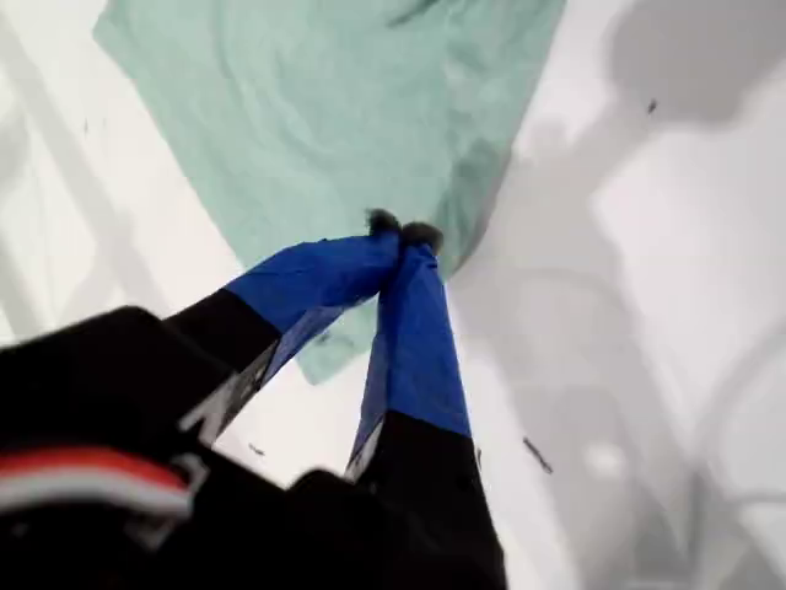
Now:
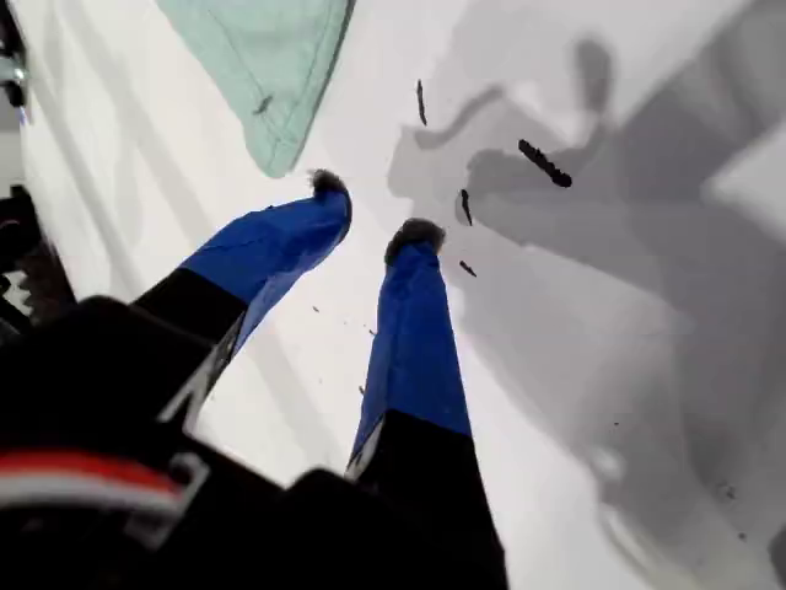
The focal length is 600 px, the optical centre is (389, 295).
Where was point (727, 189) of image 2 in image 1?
[661, 504]
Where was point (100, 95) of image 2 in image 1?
[143, 251]
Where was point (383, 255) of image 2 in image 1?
hidden
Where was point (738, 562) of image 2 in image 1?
out of view
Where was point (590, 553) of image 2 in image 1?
out of view
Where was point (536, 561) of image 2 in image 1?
out of view
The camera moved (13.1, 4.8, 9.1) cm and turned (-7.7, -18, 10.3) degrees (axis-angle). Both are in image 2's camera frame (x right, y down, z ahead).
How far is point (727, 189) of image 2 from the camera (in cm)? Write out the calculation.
Match in image 1: (661, 504)
Lens distortion: small
With the camera's turn undone = (661, 504) rotated by (7.7, 18, -10.3) degrees = (955, 375)
Shift in x = 955 - 727 = 228 px
Pixels from centre = 955 - 389 = 566 px
Depth = (focal length * move right - pixels from centre * move ahead) / shift = (600 * 13.1 - 566 * 9.1) / 228 = (7860 - 5150.6) / 228 = 2709.4 / 228 = 11.9 cm
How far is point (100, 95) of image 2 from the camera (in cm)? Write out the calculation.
Match in image 1: (143, 251)
Lens distortion: small
With the camera's turn undone = (143, 251) rotated by (7.7, 18, -10.3) degrees = (331, 201)
Shift in x = 331 - 100 = 231 px
Pixels from centre = 331 - 389 = -58 px
Depth = (focal length * move right - pixels from centre * move ahead) / shift = (600 * 13.1 - (-58) * 9.1) / 231 = (7860 - (-527.8)) / 231 = 8387.8 / 231 = 36.3 cm
